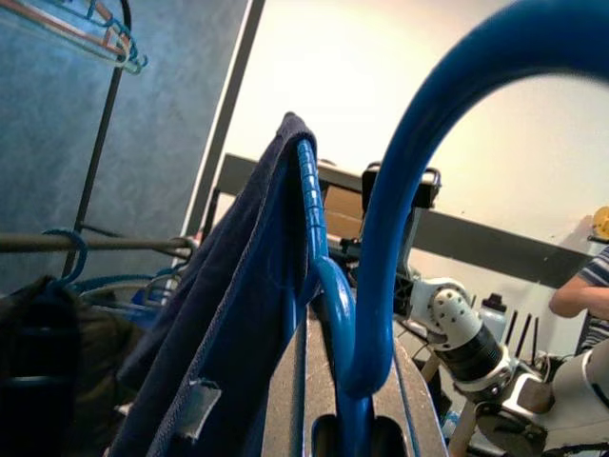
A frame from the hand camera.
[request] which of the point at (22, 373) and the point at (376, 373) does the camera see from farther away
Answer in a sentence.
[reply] That would be the point at (22, 373).
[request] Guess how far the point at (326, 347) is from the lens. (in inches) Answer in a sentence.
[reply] The point at (326, 347) sits about 3.0 inches away.
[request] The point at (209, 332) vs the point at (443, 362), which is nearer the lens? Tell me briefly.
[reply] Going with the point at (209, 332).
